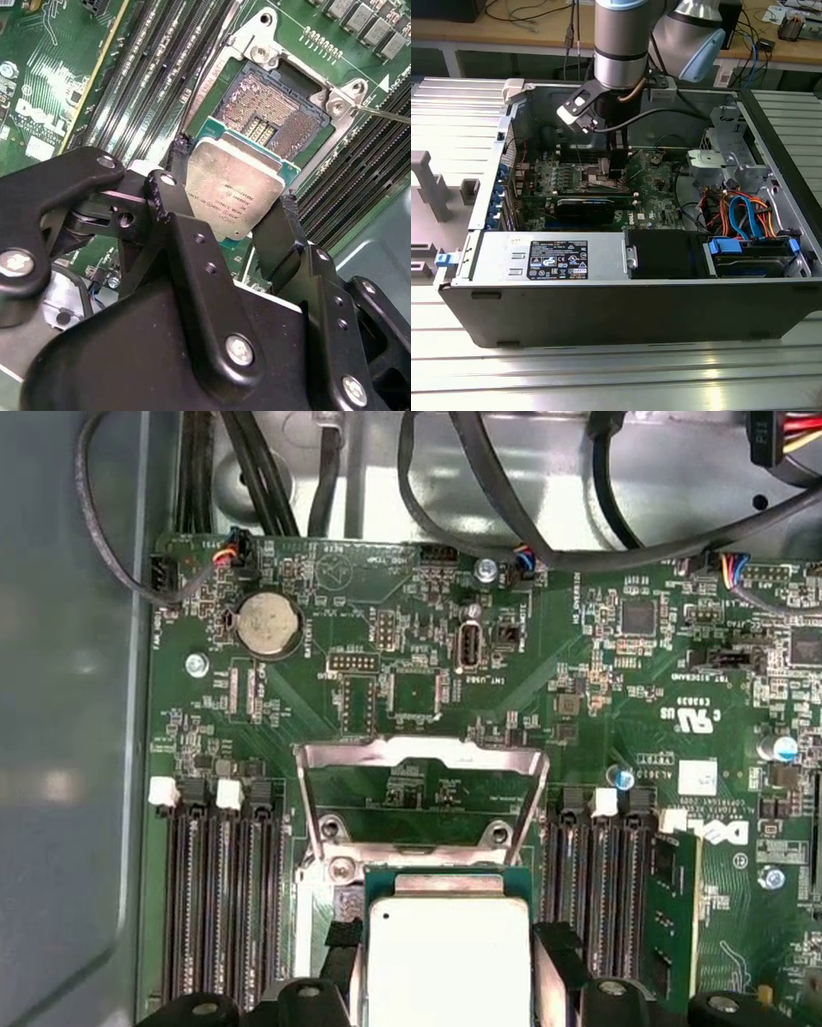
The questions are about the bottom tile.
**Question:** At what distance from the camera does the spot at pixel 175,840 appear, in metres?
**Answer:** ~0.186 metres

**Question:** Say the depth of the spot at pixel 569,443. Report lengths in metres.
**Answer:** ~0.204 metres

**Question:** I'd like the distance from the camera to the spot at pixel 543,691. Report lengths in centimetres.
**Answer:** ~19.1 centimetres

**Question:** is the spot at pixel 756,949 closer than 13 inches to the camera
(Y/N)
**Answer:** Y

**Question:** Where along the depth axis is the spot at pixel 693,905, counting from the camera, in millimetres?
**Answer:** ~157 millimetres

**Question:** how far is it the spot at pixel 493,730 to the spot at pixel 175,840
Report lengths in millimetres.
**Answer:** ~109 millimetres

